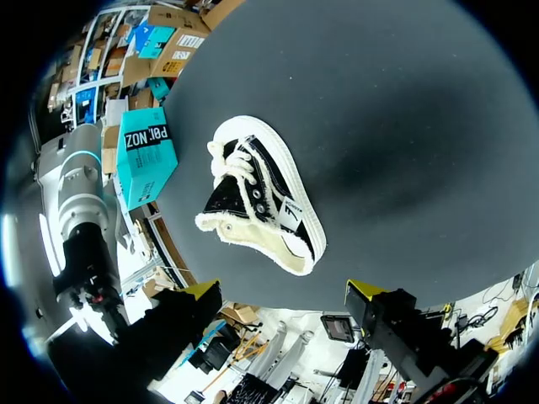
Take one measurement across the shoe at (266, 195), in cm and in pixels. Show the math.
True size ≈ 15.0 cm
Opposite edges: (243, 245), (288, 150)
Apparent size = √((288 - 243)² + (245 - 150)²) = 105 px
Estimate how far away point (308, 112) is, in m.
0.207
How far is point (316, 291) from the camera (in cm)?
32.1
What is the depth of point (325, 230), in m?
0.261
